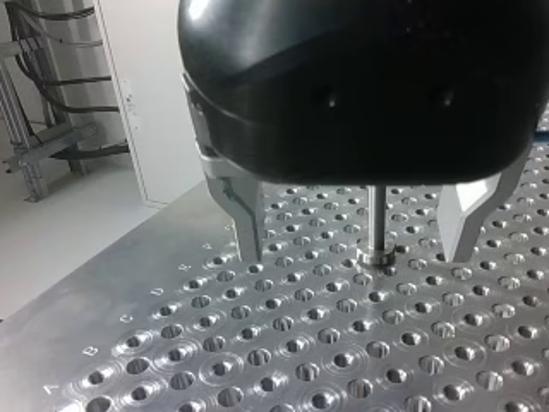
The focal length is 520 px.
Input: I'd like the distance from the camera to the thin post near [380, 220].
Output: ~237 mm
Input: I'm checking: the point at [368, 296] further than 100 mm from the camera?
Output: yes
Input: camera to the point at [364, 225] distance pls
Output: ~277 mm
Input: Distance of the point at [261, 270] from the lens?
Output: ~247 mm
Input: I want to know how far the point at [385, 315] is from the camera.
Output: ~211 mm
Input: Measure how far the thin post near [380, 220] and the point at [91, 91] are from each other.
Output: ~1910 mm
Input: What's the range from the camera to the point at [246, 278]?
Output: ~242 mm
